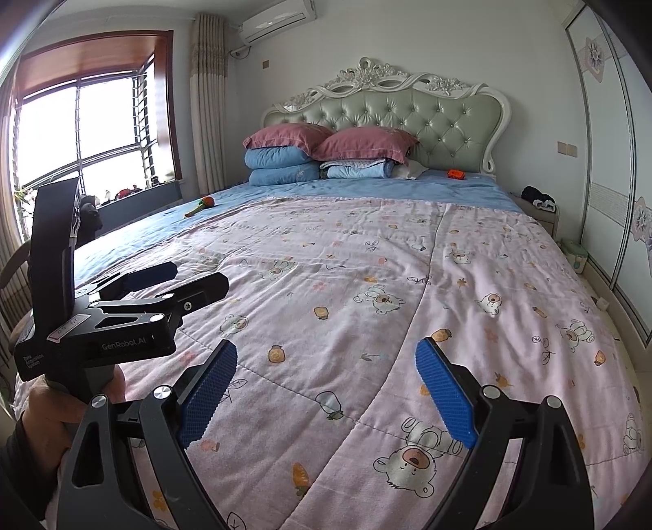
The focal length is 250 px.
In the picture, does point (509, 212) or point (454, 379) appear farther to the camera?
point (509, 212)

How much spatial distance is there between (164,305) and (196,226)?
69.1 centimetres

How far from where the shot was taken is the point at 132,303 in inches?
4.34

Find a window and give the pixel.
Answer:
[82,135]

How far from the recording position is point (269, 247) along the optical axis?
18.94 inches

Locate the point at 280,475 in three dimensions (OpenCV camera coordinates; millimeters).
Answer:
(-26, 122, 114)

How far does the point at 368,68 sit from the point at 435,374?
2.17 m

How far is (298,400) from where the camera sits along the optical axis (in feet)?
0.56

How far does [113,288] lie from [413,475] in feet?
0.83

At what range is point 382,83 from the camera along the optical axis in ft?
4.82

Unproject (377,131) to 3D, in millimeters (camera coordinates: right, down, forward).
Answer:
(320, -869, 1333)

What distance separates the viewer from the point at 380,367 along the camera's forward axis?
0.19 metres

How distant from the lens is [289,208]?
2.441 ft

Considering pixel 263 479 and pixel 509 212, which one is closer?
pixel 263 479

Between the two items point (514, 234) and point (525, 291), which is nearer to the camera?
point (525, 291)

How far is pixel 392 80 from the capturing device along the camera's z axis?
1418 millimetres

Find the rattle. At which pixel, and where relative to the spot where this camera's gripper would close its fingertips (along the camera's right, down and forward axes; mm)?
(202, 205), offset (-614, -382, 988)

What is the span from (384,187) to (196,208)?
89.5 cm

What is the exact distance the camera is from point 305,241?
0.48 meters
